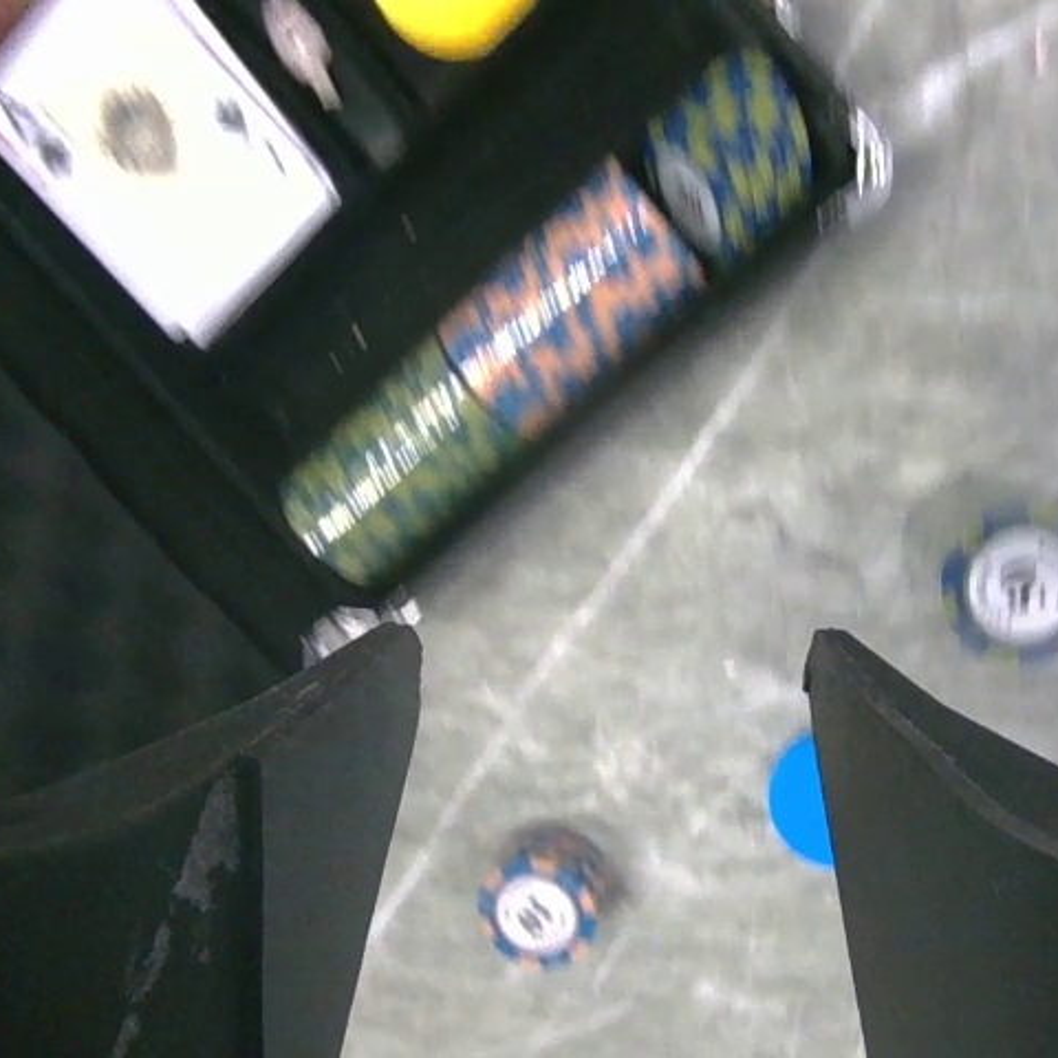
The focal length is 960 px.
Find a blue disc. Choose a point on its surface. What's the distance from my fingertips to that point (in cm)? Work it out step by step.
Where the fingertips would meet: pixel (608, 645), depth ≈ 14.9 cm
Blue disc: pixel (801, 821), depth ≈ 31.4 cm
Ahead = object depth - fingertip depth = 31.4 - 14.9 = 16.5 cm
Right of the fingertips ≈ 5.7 cm
Down from the fingertips ≈ 7.9 cm
Total distance = sqrt(ahead^2 + right^2 + down^2) = sqrt(16.5^2 + 5.7^2 + 7.9^2) = 19.2 cm
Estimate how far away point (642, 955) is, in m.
0.339
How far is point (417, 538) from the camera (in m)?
0.280
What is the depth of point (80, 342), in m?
0.278
